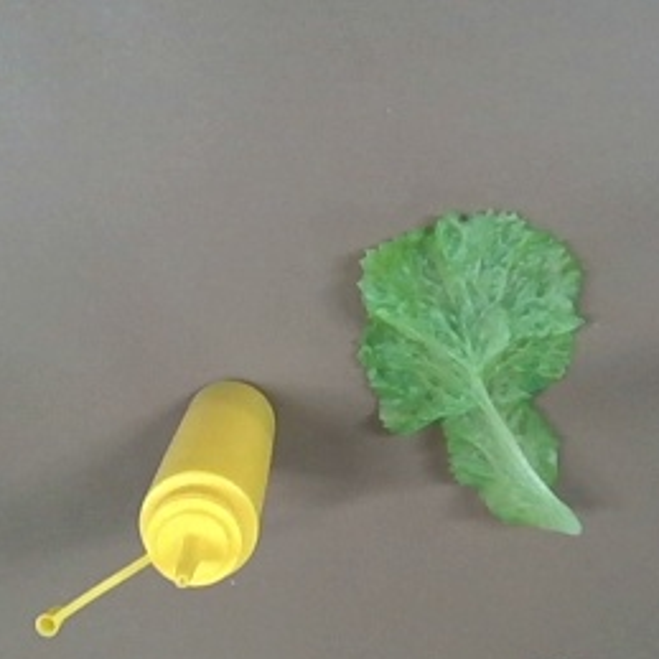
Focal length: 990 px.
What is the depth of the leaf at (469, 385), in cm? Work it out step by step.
True size ~ 13.8 cm
Opposite edges: (468, 483), (471, 213)
Size in pixels = sqrt((471 - 468)**2 + (483 - 213)**2) = 270 px
Depth = focal length * true size / size in pixels = 990 * 13.8 / 270 = 50.6 cm
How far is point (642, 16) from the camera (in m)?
0.470
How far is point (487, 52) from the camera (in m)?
0.477
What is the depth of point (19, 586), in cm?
55.5
